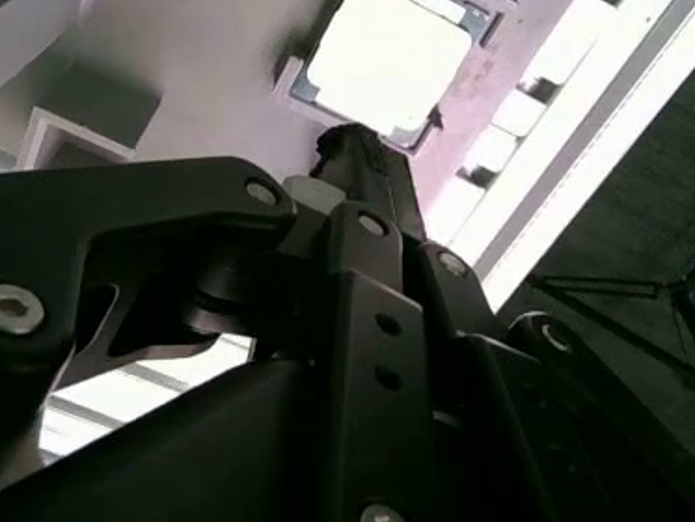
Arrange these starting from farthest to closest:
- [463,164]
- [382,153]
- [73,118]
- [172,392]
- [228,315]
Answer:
[172,392], [463,164], [73,118], [382,153], [228,315]

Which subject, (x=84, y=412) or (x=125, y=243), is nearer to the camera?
(x=125, y=243)

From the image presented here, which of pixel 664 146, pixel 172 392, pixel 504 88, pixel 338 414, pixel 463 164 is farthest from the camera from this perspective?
pixel 664 146

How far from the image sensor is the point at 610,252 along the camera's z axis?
1325mm

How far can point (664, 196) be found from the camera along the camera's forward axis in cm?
126.1

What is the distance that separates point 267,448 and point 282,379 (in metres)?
0.01

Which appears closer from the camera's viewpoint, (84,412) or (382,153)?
(382,153)

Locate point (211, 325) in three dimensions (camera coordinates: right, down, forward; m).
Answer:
(-0.021, 0.010, 0.112)

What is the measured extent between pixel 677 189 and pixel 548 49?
1.11 metres

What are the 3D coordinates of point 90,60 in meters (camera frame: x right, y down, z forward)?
(-0.090, -0.070, 0.251)

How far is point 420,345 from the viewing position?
0.10 meters

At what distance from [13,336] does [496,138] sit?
228 millimetres

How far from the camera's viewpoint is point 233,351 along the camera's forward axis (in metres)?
0.34

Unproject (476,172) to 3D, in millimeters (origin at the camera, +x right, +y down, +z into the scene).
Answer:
(49, -34, 284)

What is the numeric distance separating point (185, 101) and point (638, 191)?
1135mm

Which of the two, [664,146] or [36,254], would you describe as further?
[664,146]

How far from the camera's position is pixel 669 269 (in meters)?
1.34

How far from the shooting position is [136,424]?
76mm

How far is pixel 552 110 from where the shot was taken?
26.9 cm

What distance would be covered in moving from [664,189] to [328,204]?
124.1 cm

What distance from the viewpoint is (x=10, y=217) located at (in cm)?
8.5

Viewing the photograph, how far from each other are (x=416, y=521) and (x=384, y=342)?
0.089ft

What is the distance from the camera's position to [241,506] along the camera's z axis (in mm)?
72
